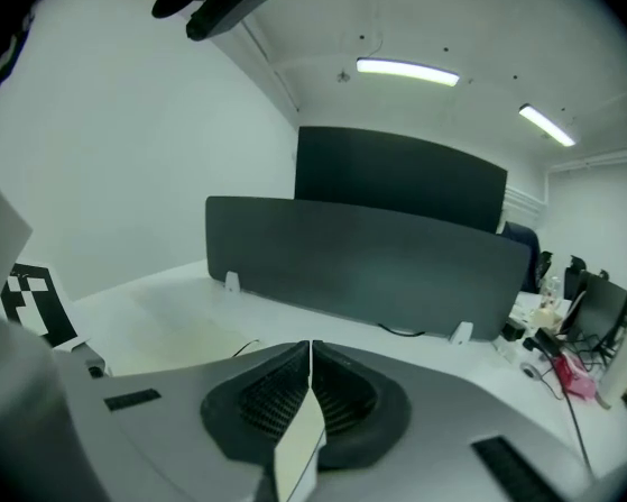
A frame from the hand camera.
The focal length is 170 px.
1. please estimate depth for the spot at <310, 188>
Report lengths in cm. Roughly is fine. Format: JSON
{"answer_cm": 44}
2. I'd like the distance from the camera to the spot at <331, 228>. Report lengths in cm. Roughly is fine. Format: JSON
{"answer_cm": 33}
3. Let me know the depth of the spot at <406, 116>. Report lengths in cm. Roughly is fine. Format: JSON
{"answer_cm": 237}
